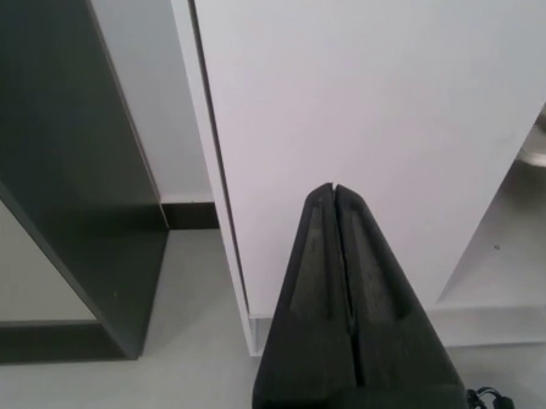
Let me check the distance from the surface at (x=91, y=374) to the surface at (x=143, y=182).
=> 25.8 cm
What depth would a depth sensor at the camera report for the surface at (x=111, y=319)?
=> 45.3 cm
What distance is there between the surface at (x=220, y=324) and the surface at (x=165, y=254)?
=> 15.5 cm
